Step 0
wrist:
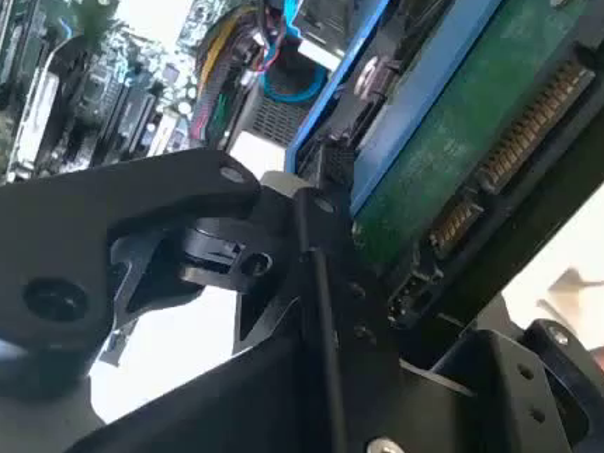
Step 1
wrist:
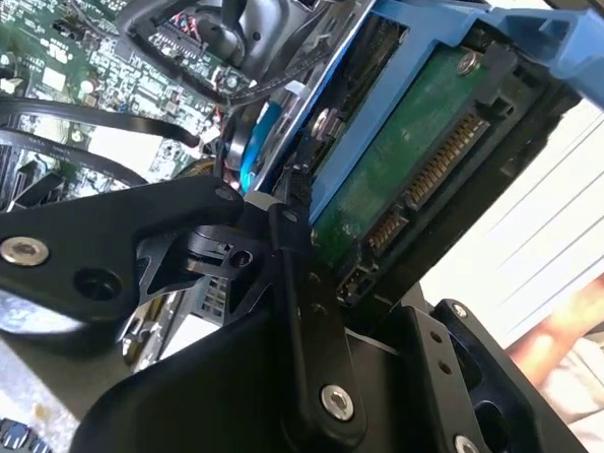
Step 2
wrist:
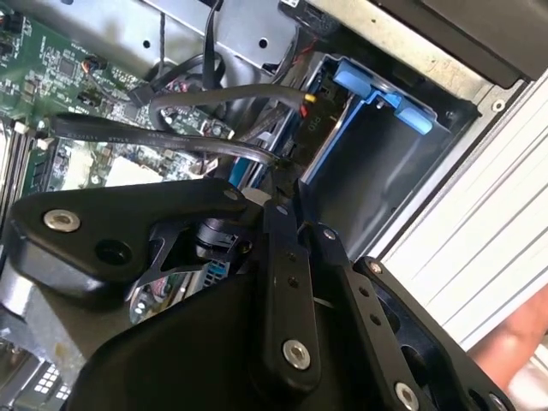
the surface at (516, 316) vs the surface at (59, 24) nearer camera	The surface at (59, 24)
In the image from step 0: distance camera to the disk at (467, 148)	0.101 meters
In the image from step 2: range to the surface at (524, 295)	0.387 meters
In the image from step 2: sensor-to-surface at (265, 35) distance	0.190 meters
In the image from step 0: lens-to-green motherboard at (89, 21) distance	0.417 meters
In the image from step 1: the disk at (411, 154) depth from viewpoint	0.101 meters
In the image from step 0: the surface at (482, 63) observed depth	0.107 meters
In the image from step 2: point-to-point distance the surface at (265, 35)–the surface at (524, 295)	0.407 meters
